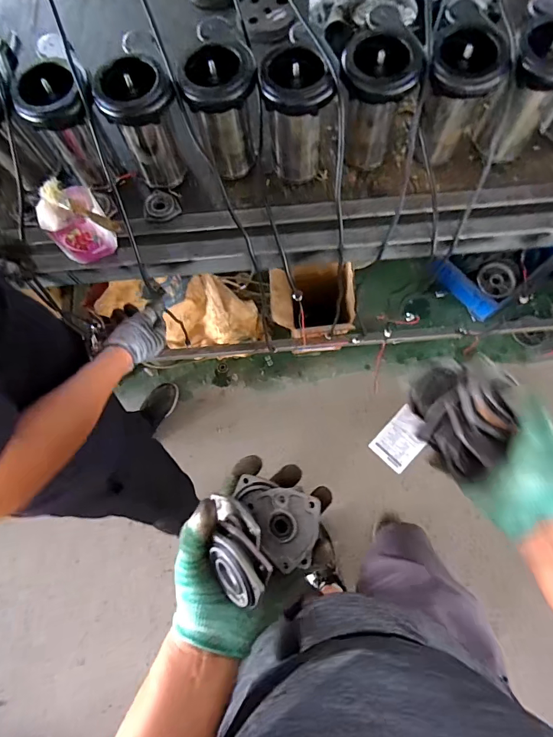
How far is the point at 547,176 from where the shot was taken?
743 millimetres

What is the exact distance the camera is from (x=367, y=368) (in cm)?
145.4

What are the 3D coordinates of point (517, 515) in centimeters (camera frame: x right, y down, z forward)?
(21.7, 13.2, 37.0)

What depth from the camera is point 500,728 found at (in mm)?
267

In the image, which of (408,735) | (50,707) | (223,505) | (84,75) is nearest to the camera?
(408,735)

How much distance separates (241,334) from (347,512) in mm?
693

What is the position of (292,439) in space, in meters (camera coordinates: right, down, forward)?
(0.055, 0.249, 1.437)

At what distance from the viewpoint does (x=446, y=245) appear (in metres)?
0.730

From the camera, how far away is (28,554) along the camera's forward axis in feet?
4.440

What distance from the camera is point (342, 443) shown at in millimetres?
1437

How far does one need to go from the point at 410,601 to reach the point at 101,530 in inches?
45.51

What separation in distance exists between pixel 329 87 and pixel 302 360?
961 millimetres

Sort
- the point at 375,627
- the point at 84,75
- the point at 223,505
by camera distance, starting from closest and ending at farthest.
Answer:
the point at 223,505, the point at 375,627, the point at 84,75

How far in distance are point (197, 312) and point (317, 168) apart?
0.691 m

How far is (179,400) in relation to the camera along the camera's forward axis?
145.8 centimetres

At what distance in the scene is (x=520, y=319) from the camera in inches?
54.11

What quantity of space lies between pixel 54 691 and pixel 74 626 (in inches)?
7.01

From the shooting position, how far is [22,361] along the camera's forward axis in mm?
470

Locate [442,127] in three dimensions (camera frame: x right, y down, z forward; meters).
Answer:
(0.289, -0.419, 0.714)

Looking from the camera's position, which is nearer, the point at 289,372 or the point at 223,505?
the point at 223,505

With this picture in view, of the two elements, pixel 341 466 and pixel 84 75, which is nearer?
pixel 84 75

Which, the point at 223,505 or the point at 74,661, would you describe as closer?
the point at 223,505

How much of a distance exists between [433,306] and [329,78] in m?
1.051
